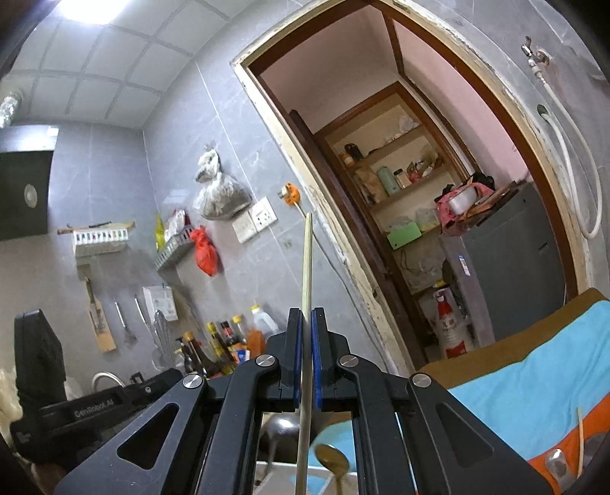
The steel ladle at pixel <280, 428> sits 15.7 cm from the camera.
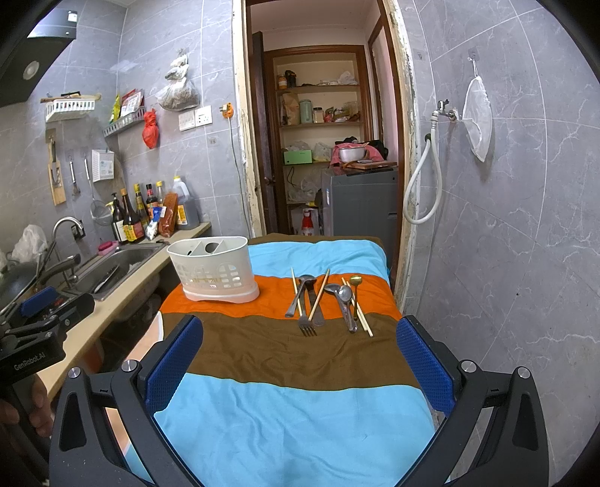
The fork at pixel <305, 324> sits 39.9 cm from the camera.
